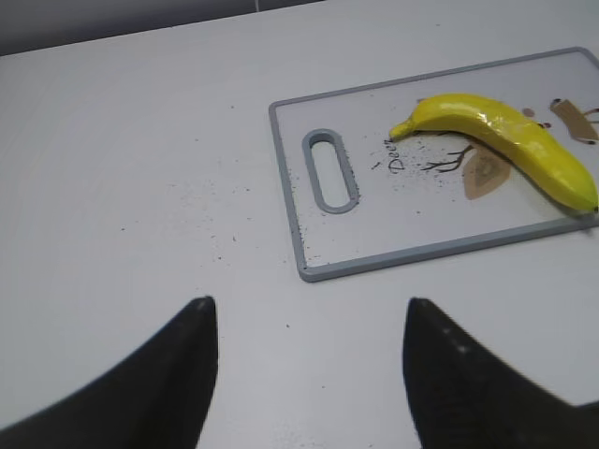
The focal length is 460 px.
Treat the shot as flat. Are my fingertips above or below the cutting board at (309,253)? below
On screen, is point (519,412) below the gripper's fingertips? yes
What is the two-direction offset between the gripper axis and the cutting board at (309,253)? right 0.1 inches, then down 3.8 inches
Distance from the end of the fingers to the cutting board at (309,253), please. approx. 10.4 inches
